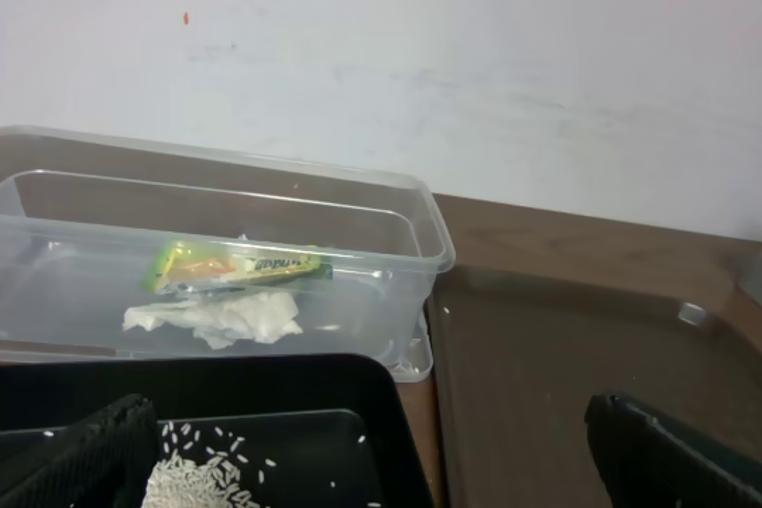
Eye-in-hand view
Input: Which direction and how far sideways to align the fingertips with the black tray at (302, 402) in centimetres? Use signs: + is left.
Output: 4.2
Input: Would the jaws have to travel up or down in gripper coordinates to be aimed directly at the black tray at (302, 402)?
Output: down
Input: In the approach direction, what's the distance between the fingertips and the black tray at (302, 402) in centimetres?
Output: 14.4
